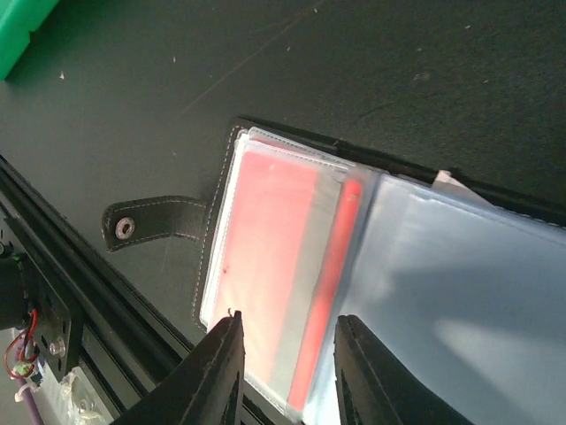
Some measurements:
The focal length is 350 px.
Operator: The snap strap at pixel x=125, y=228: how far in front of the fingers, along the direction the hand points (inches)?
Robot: 2.1
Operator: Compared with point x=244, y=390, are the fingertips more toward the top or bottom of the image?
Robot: top
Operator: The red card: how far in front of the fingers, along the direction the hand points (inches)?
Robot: 1.8
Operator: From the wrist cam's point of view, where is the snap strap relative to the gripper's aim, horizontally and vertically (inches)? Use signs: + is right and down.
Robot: -2.7, -0.1
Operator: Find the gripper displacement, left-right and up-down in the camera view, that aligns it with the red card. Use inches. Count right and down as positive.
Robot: -0.3, -0.1
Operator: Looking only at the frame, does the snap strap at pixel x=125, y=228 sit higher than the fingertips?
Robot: yes
